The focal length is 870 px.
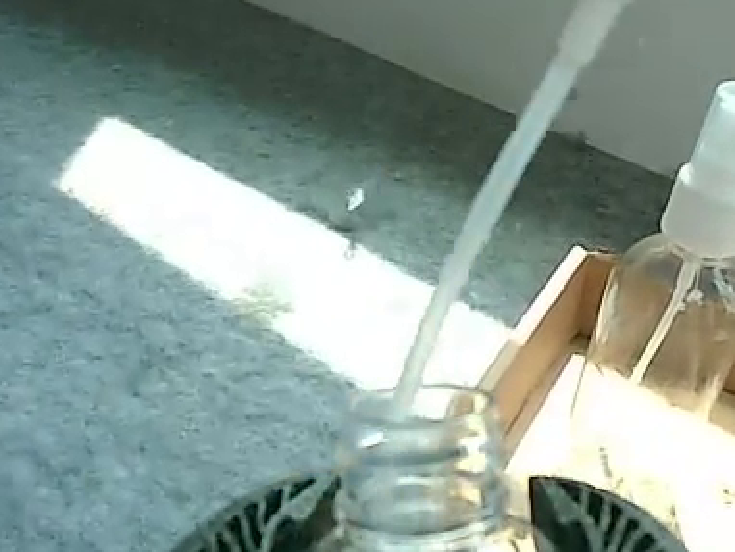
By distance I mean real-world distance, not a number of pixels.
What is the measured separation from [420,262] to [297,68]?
0.224 metres

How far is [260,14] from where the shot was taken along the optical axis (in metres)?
0.641

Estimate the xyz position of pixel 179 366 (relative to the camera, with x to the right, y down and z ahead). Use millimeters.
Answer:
(-68, 33, 328)

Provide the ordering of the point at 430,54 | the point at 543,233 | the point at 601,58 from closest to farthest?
the point at 543,233, the point at 601,58, the point at 430,54

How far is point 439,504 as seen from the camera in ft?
0.338

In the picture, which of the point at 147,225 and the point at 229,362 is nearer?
the point at 229,362

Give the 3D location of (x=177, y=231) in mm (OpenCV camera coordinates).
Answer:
(-84, -19, 403)

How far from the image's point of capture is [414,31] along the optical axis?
1.841ft

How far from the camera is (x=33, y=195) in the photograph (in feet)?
1.380

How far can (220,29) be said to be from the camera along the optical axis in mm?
609

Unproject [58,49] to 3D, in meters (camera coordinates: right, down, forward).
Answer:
(-0.184, -0.136, 0.561)

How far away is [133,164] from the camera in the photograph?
45.0cm

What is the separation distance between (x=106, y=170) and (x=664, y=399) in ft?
1.000

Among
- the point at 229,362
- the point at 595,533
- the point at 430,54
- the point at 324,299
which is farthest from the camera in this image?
the point at 430,54

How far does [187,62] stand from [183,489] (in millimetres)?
346

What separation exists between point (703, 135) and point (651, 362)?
67 millimetres

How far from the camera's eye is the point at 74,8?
61.8cm

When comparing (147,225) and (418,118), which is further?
(418,118)

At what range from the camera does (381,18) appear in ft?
1.884

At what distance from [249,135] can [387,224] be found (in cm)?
11.0

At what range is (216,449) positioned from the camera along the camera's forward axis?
0.970ft

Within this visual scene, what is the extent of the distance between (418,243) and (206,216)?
0.098 metres

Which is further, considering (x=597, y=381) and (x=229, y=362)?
(x=229, y=362)
